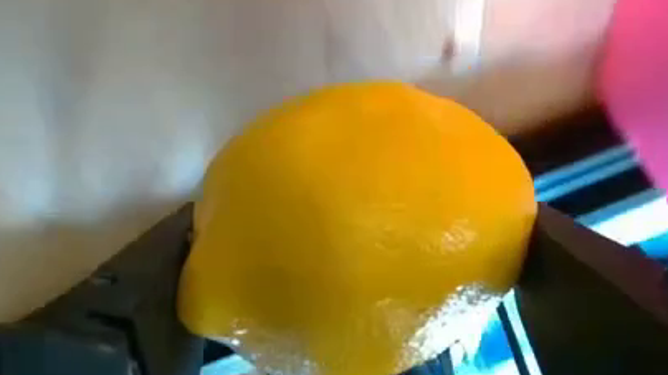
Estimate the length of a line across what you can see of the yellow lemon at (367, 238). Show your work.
True span ≈ 5.1 cm
Endpoints: (204, 184), (509, 286)
Apparent span = √((509 − 204)² + (286 − 184)²) = 322 px
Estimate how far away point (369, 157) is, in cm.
7.7
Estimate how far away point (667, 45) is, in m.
0.156
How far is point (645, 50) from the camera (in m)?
0.166
